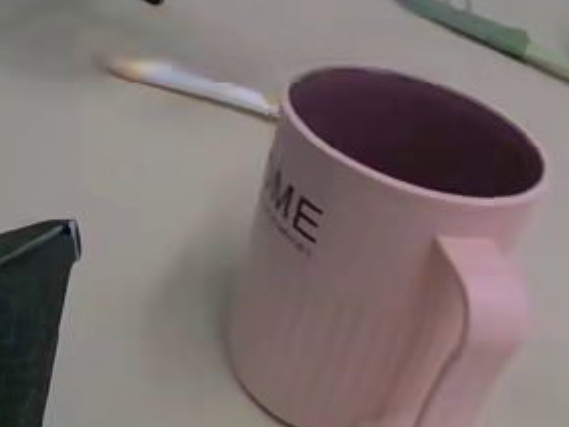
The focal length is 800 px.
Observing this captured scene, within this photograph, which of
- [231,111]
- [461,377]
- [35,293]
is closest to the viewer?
[35,293]

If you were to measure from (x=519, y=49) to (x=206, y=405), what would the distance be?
0.463 meters

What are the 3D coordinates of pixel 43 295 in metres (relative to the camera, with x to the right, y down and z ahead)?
(-0.027, 0.009, 0.093)

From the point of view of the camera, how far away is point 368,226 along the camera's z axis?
20.3 cm

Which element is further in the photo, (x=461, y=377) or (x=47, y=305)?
(x=461, y=377)

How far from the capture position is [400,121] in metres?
0.258

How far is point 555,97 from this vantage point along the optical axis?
0.571 metres

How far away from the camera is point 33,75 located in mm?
403

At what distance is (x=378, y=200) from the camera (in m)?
0.199

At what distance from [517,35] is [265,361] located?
46.9 cm

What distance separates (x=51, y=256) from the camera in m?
0.096

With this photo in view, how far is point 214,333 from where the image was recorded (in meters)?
0.281

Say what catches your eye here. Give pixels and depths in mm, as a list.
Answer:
- mug (386, 250): 205 mm

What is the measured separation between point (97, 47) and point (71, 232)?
367 millimetres

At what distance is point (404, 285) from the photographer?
20.9 centimetres

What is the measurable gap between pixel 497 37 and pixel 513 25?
0.343 ft

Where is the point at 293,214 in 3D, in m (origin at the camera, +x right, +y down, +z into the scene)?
(0.002, 0.000, 0.217)
